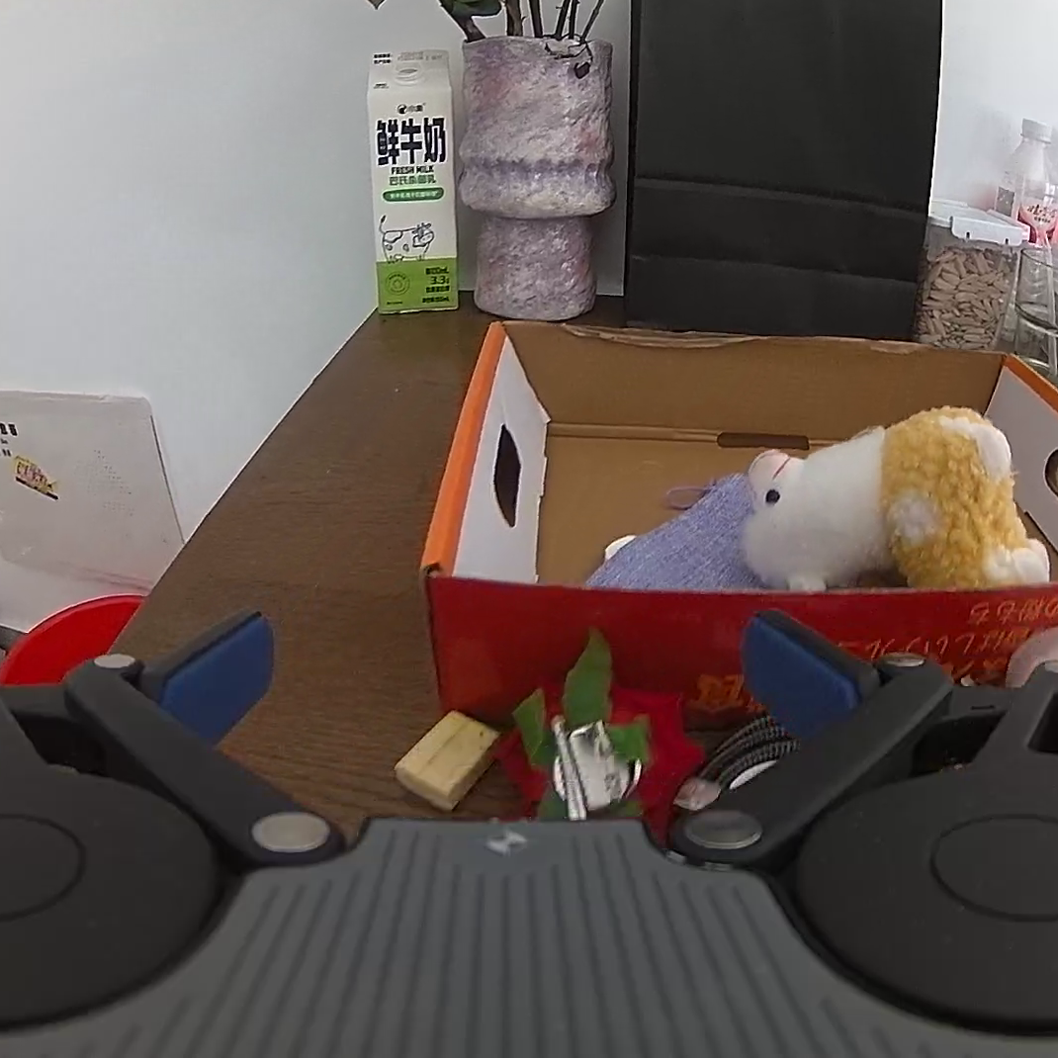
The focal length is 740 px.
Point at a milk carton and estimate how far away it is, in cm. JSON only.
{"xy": [407, 96], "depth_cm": 57.4}
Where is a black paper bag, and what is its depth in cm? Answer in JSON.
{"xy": [787, 82], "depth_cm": 51.6}
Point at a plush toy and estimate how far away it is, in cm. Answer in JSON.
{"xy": [919, 497], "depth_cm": 24.4}
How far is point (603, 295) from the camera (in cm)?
69.1
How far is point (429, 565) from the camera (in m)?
0.224
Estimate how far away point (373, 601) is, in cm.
32.0
